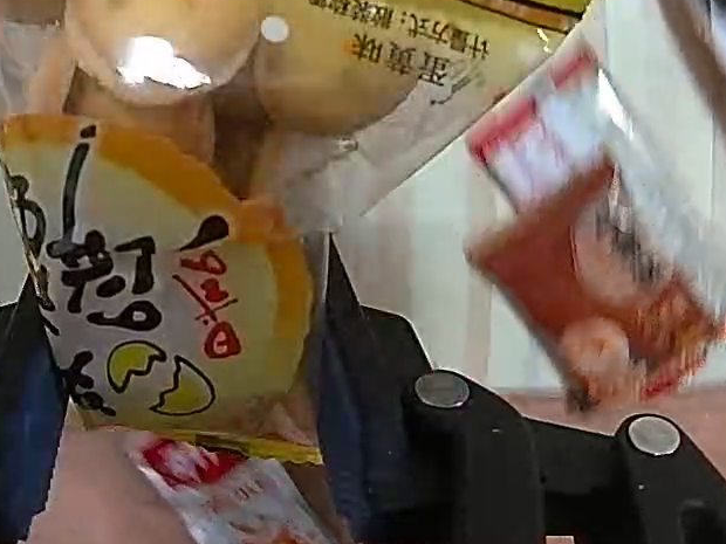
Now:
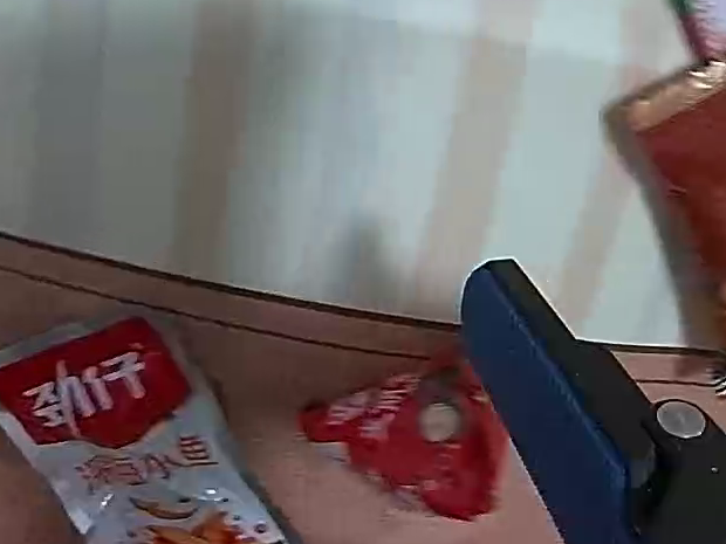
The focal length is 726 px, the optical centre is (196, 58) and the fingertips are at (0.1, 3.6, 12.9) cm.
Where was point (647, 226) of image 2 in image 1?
[510, 315]
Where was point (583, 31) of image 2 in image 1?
[443, 208]
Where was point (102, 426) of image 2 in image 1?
[208, 470]
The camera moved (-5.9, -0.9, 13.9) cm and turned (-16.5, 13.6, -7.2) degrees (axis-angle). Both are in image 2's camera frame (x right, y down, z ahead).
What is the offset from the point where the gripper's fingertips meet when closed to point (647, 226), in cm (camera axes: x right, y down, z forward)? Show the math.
Same point in image 1: (510, 315)
Lens distortion: too large to triangulate
Depth by eye ≈ 14.1 cm
Right of the camera ≈ 10.4 cm
Down from the camera ≈ 3.9 cm
Offset = (right, down, depth) - fingertips = (10.4, 3.9, 14.1) - (0.1, 3.6, 12.9) = (10.3, 0.3, 1.2) cm
Between the fingers? no
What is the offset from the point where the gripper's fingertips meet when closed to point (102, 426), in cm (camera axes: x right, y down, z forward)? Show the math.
Same point in image 1: (208, 470)
Lens distortion: too large to triangulate
Depth by eye ≈ 17.8 cm
Right of the camera ≈ -2.6 cm
Down from the camera ≈ 10.0 cm
Offset = (right, down, depth) - fingertips = (-2.6, 10.0, 17.8) - (0.1, 3.6, 12.9) = (-2.7, 6.4, 4.9) cm
Between the fingers? no
